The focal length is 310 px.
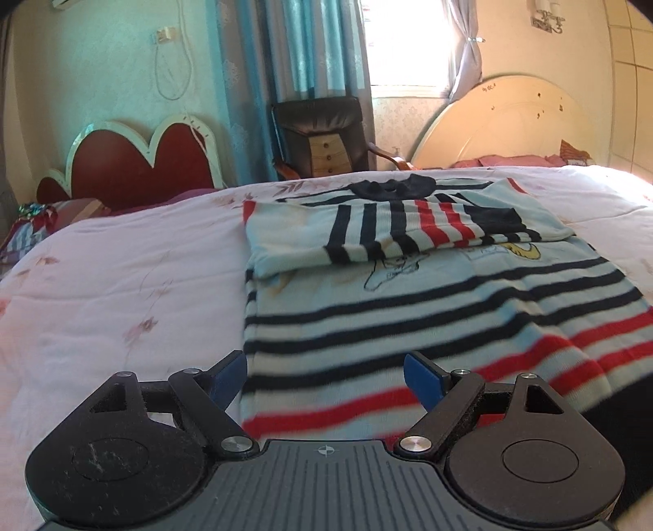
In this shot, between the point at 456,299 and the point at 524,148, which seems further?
the point at 524,148

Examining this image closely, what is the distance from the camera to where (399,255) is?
12.57 inches

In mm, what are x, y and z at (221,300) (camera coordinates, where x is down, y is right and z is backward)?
(16, -104, -292)

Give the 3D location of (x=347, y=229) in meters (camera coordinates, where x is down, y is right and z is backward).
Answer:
(-0.065, 0.024, -0.359)

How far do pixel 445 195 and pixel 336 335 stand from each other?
0.992 ft

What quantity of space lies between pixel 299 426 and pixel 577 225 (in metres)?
0.497

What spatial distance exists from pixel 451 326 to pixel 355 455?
0.638ft

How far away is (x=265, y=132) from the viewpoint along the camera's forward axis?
142.2 cm

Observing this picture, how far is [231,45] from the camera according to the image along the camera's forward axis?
112.5 centimetres

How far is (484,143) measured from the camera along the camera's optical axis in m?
1.645

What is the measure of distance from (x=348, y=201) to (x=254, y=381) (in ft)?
1.048

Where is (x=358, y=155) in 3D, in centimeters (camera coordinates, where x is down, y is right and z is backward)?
(-64.3, 15.6, -142.8)

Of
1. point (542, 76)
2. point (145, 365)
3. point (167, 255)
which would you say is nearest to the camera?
point (145, 365)

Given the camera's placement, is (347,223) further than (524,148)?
No

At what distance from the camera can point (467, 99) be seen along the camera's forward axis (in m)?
1.478

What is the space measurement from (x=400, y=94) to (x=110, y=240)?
5.526ft

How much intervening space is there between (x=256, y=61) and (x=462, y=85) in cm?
117.4

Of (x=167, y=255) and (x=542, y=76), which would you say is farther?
(x=542, y=76)

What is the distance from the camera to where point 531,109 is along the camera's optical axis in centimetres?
150.4

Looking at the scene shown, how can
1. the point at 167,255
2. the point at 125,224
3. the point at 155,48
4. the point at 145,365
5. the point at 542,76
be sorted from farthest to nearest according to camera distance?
the point at 542,76 → the point at 155,48 → the point at 125,224 → the point at 167,255 → the point at 145,365

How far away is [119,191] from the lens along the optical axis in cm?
142.9

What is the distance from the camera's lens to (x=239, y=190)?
1.760 feet

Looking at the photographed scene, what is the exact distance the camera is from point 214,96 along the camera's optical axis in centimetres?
134.4
